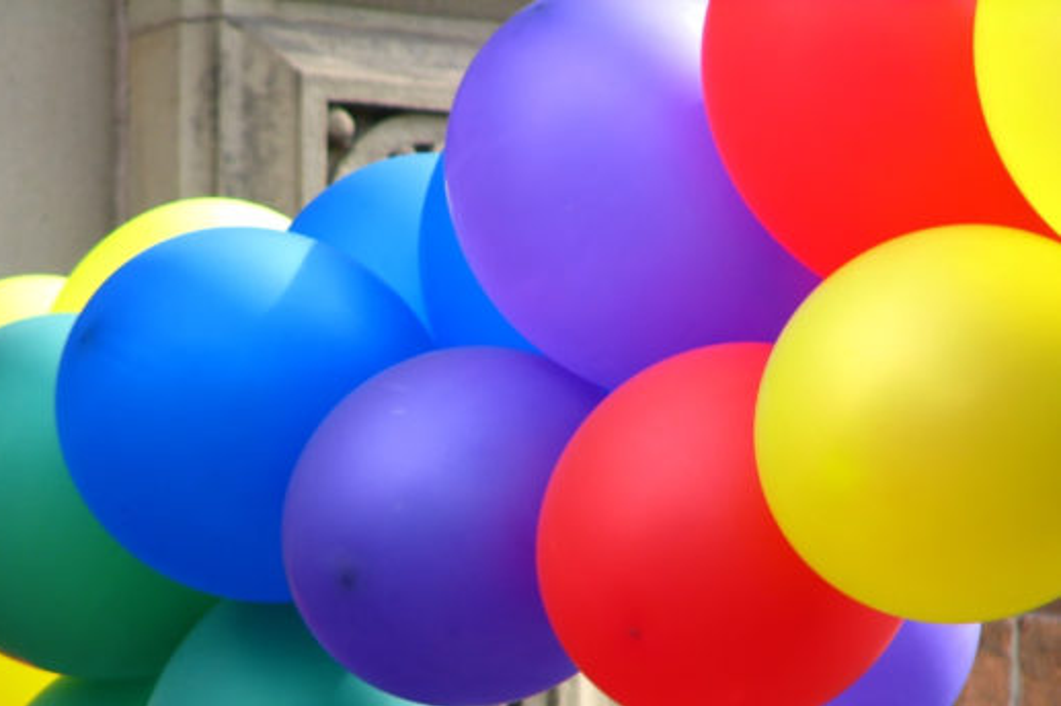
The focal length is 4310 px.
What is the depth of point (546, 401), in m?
2.684
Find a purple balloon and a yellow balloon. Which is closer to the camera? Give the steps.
Purple balloon: at (436, 524), depth ≈ 264.0 cm
Yellow balloon: at (154, 234), depth ≈ 316.8 cm
Comparison: 264.0 < 316.8
Answer: purple balloon
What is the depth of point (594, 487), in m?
2.543
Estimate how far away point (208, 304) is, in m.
2.776
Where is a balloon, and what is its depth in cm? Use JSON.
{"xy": [690, 559], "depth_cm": 250.9}
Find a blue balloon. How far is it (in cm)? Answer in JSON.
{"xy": [216, 393], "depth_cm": 275.6}
